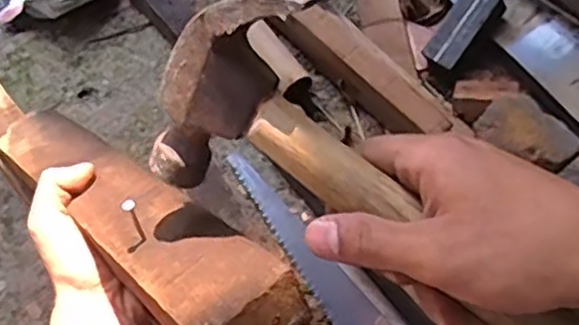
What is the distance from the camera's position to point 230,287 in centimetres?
33.7

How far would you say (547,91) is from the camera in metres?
0.932

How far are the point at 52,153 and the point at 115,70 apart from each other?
1.675 feet

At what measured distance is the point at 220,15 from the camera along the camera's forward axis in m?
0.306

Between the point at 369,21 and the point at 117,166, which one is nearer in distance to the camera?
the point at 117,166

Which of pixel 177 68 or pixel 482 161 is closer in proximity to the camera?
pixel 482 161

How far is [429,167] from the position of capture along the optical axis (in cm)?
29.3

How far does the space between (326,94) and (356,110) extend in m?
0.049

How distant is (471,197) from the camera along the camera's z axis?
11.00 inches

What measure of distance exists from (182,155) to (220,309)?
80mm

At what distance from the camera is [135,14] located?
104.9 cm

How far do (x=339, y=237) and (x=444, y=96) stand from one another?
726 millimetres

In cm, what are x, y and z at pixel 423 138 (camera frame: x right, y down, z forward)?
(5.7, -1.0, 30.2)

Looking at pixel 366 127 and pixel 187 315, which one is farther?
pixel 366 127

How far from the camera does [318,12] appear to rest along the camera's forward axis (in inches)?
39.52

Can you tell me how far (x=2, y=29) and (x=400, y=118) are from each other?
0.608 meters

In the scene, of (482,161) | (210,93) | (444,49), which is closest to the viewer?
(482,161)

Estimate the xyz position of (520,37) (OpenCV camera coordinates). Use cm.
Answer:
(31.2, -16.9, 96.2)

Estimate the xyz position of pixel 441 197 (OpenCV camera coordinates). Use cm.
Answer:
(6.2, 1.4, 28.7)

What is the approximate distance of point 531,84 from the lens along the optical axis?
3.139 ft

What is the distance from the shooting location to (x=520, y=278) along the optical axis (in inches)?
10.59

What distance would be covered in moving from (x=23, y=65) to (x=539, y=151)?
716 mm

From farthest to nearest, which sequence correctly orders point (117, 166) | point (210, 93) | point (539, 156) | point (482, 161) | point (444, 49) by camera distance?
1. point (444, 49)
2. point (539, 156)
3. point (117, 166)
4. point (210, 93)
5. point (482, 161)
